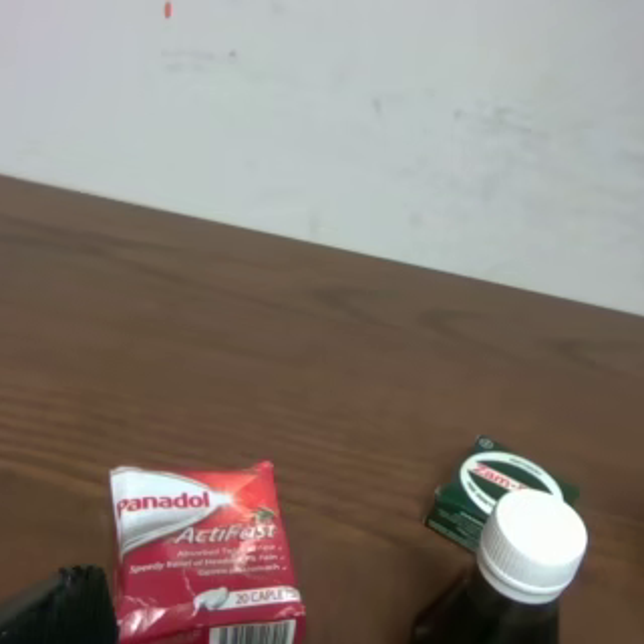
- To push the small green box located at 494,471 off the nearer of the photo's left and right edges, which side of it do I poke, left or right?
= left
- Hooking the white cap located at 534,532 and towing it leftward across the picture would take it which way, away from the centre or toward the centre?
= toward the centre
